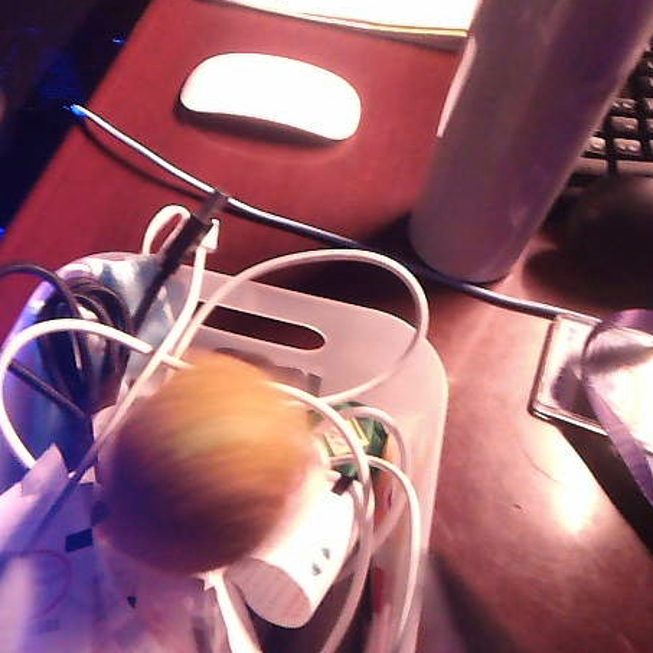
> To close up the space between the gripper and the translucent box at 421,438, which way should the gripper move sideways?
Right
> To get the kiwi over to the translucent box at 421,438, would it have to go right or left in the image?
Right
